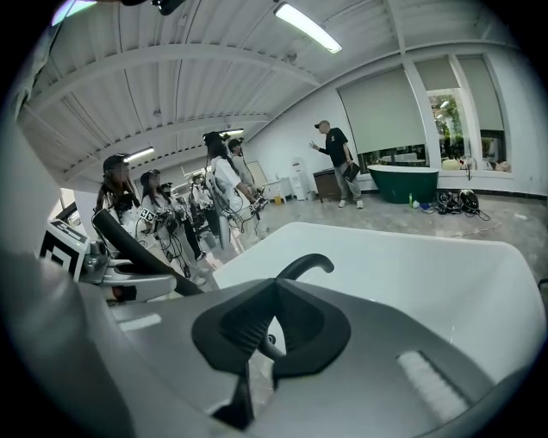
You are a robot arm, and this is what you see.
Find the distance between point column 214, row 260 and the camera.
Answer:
About 203.3cm
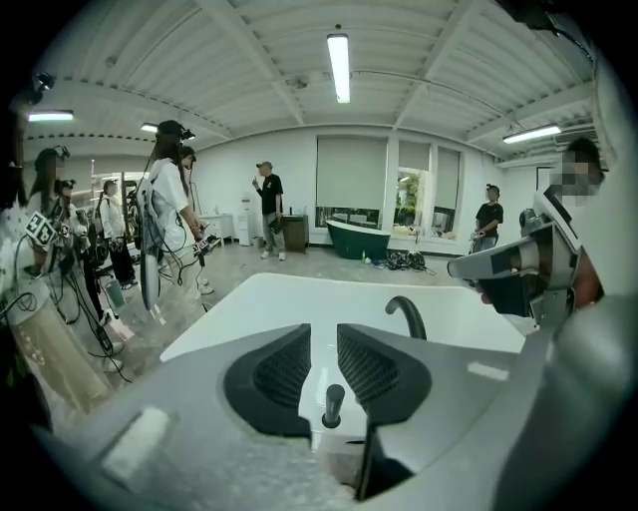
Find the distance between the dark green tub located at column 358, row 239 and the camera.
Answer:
About 254.5cm
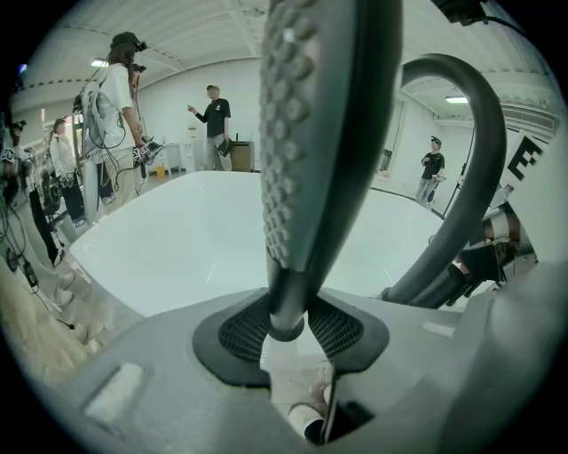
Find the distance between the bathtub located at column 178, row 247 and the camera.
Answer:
About 48.4cm
